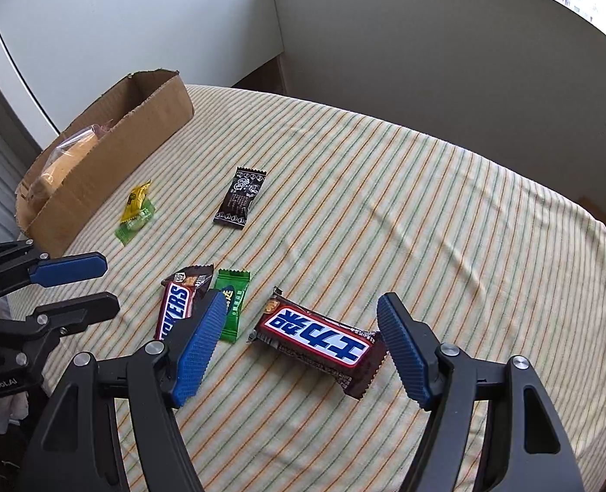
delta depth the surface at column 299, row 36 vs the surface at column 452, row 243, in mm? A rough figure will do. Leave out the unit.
394
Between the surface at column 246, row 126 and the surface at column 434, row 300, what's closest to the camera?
surface at column 434, row 300
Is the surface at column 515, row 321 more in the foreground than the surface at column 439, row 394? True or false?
false
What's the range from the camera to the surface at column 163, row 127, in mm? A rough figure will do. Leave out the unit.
254
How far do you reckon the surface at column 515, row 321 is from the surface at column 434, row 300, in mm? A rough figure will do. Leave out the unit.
67
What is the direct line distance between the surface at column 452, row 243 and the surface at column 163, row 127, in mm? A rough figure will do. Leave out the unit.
310
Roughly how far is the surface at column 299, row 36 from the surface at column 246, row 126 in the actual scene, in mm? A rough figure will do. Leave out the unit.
541
